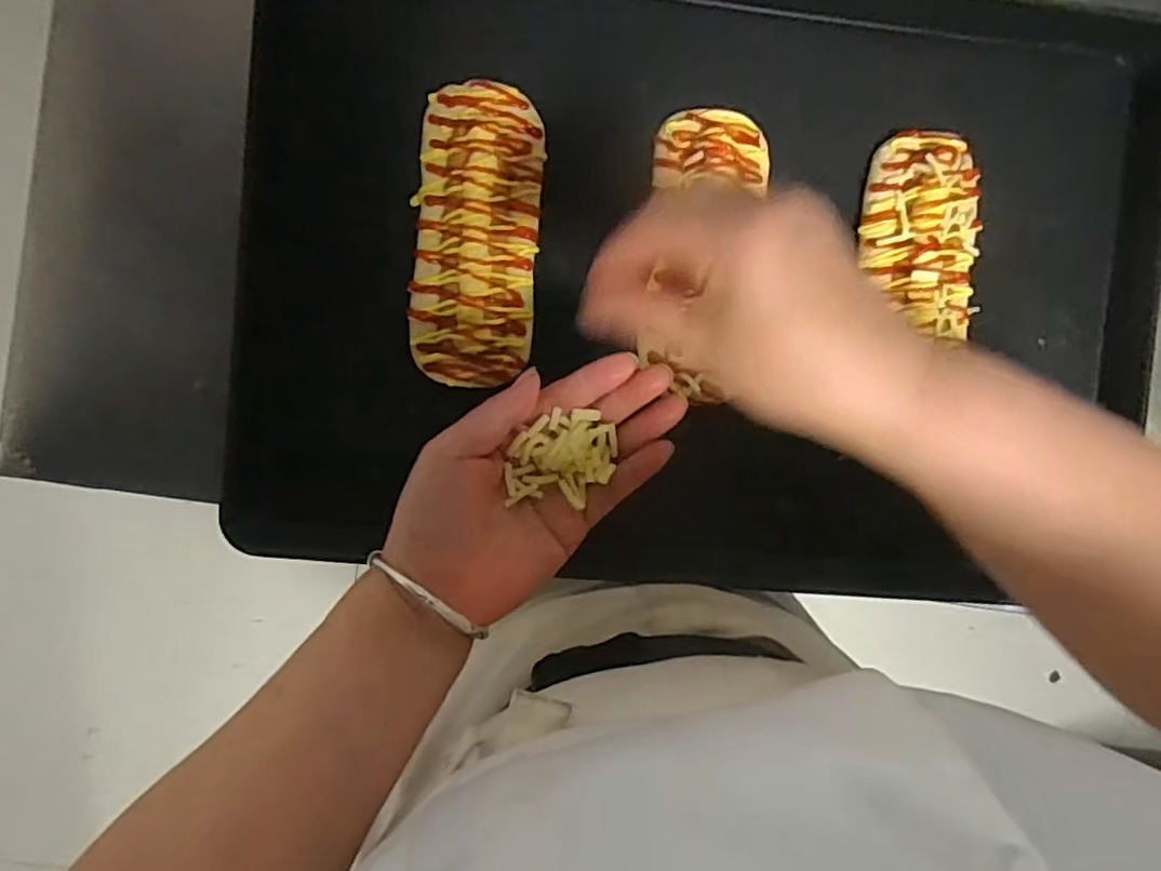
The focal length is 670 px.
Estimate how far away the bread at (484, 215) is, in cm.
42.6
